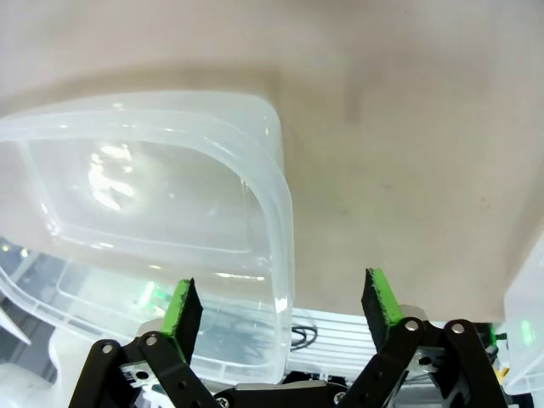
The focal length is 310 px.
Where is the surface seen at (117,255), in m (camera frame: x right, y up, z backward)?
(-0.169, -0.049, -0.306)

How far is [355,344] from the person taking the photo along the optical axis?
0.59m

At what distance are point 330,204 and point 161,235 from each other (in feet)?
0.51

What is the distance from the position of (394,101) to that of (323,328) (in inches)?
19.66

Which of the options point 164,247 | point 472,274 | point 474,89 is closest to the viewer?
point 474,89

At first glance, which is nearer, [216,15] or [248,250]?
[216,15]

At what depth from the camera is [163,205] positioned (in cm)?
24.7

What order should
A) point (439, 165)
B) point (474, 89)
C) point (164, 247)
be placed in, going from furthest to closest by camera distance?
point (164, 247)
point (439, 165)
point (474, 89)

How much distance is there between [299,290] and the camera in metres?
0.28

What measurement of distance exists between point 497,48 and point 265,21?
13.6 cm

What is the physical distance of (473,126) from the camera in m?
0.16

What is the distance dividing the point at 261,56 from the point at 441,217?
164 millimetres

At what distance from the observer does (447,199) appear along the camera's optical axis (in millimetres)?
193

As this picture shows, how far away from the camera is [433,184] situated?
189mm

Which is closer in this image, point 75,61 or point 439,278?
point 75,61

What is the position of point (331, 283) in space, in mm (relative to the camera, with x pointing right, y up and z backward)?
(52, -65, -266)

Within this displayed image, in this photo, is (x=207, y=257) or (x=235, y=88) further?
(x=207, y=257)

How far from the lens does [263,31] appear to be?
153 millimetres

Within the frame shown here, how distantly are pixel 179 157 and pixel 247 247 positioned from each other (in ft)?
0.31

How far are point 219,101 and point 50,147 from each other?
18.3cm

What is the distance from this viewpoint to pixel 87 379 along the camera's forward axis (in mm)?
80

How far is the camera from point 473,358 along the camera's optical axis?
8.0cm

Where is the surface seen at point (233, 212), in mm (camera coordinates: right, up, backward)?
(-30, -2, -237)
